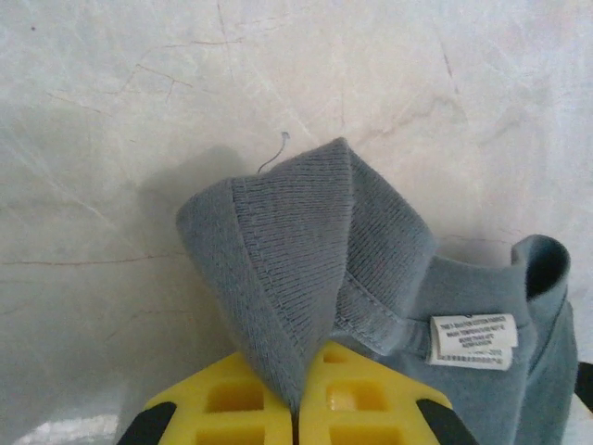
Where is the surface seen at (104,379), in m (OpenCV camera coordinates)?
(-0.046, 0.039, 0.090)

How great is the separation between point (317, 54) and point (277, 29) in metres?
0.015

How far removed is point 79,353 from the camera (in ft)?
0.281

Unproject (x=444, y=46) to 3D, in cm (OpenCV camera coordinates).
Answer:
(6.2, -7.1, 14.5)

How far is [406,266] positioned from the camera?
0.088 metres

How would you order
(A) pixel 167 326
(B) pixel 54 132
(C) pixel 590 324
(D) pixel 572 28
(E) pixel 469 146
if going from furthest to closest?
(C) pixel 590 324 > (D) pixel 572 28 > (E) pixel 469 146 > (A) pixel 167 326 > (B) pixel 54 132

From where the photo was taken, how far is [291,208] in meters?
0.073

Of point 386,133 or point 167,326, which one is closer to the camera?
point 167,326

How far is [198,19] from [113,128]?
0.035 metres

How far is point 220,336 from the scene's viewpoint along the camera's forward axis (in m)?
0.107

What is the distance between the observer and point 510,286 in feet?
0.405

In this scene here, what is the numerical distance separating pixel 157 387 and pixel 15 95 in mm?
77

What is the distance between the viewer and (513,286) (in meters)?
0.124

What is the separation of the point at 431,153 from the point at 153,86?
0.365 ft

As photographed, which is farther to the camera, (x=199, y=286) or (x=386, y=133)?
(x=386, y=133)

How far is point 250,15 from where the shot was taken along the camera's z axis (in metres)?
0.097

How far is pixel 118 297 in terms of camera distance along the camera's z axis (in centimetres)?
8.9
